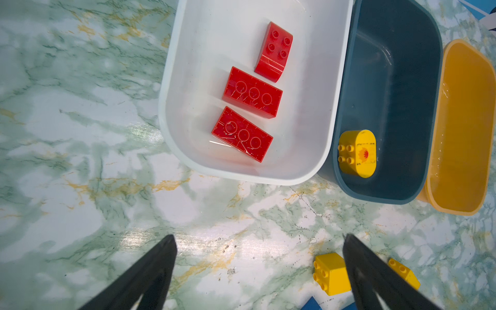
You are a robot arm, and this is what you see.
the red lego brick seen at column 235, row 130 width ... 3 cm
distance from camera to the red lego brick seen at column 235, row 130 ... 19 cm
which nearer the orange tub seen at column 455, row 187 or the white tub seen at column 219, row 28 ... the white tub
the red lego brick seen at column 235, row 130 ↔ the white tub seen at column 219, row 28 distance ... 12 cm
